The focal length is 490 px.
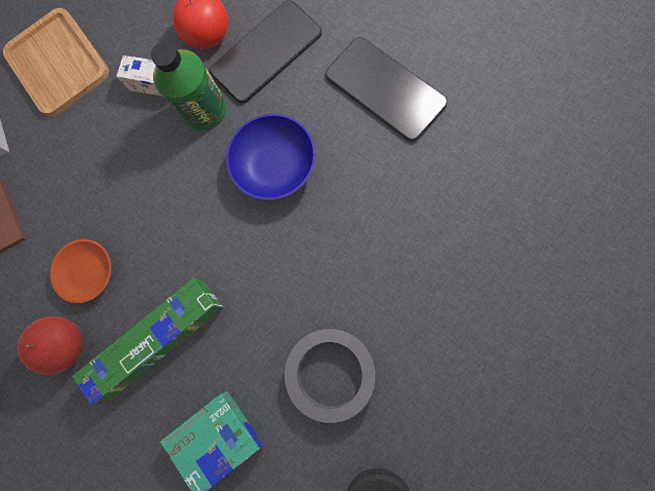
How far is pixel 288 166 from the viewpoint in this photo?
64.0 cm

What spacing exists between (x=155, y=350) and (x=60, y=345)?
11.1 centimetres

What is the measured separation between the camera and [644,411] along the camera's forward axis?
55.4 centimetres

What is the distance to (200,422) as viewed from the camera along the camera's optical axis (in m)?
0.57

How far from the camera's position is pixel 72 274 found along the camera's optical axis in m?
0.64

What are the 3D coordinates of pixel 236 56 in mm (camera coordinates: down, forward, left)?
(-261, 672, 126)

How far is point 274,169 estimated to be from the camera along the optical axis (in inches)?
25.24

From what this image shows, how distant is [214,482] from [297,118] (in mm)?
461

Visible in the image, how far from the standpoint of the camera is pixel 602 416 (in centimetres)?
55.6

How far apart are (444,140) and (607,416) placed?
37.6 cm

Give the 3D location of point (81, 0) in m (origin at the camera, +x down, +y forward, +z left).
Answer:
(-0.366, 0.722, 0.367)

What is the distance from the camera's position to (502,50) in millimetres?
648

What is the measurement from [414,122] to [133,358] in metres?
0.46

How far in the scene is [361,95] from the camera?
645mm

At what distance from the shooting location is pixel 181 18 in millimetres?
629

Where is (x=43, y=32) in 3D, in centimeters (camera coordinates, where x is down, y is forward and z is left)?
(-31.5, 71.4, 42.0)
